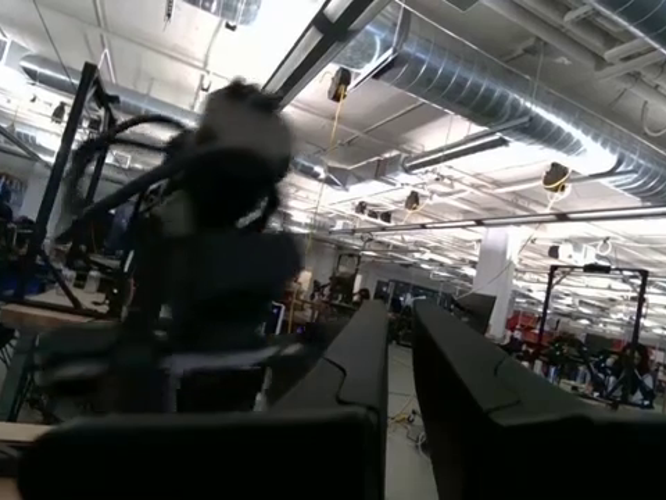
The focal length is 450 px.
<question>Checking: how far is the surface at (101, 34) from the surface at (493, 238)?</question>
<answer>172.3 in.</answer>
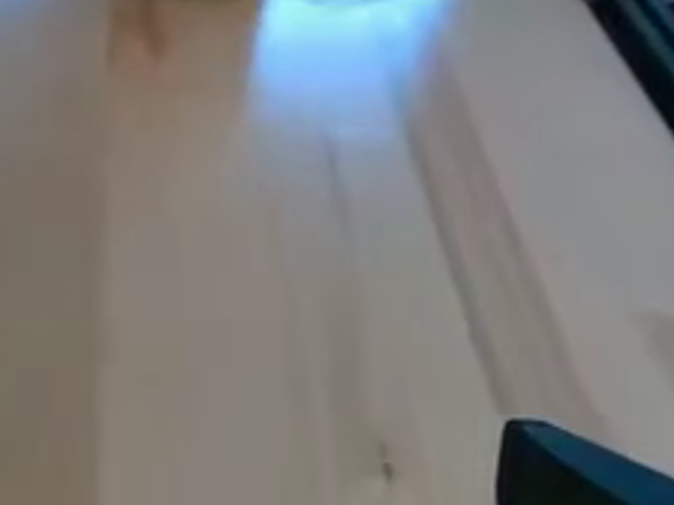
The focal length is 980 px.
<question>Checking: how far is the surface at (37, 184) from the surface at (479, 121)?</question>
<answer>5.8 in.</answer>
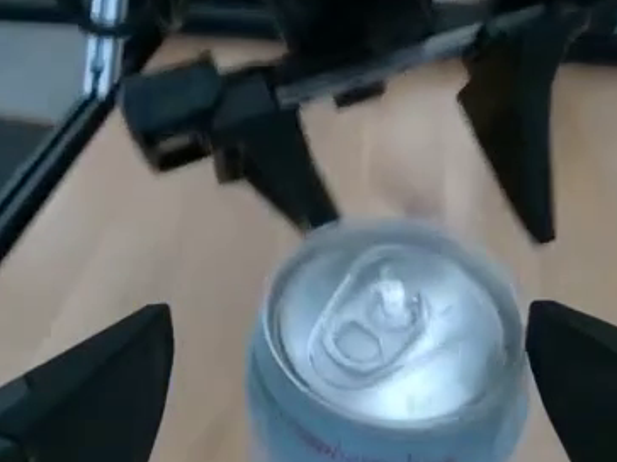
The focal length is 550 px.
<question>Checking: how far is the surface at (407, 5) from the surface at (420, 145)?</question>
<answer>7.4 in.</answer>
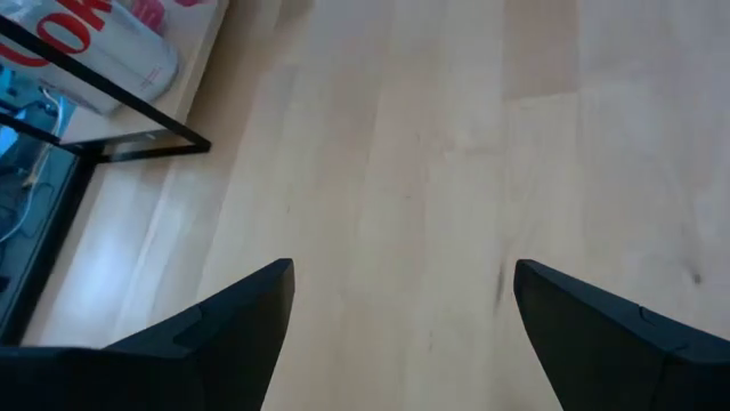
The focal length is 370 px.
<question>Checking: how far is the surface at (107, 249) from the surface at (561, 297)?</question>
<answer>16.8 in.</answer>
